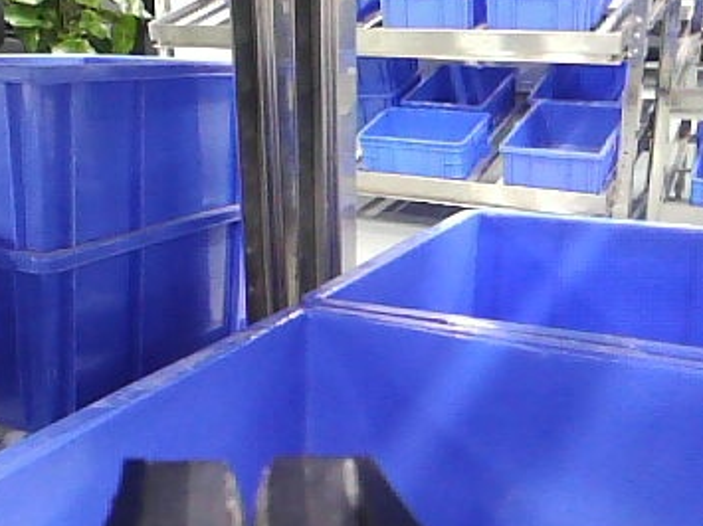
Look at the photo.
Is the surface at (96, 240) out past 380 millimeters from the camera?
Yes

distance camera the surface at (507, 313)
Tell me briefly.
In camera coordinates, the surface at (507, 313) has a depth of 1072 millimeters.

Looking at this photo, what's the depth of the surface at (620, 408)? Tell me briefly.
The distance between the lens and the surface at (620, 408) is 605 millimeters.

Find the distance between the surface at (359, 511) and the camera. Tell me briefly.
The surface at (359, 511) sits 103 millimeters from the camera.

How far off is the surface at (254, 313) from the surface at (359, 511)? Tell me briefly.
The 3D distance between the surface at (359, 511) and the surface at (254, 313) comes to 877 millimeters.

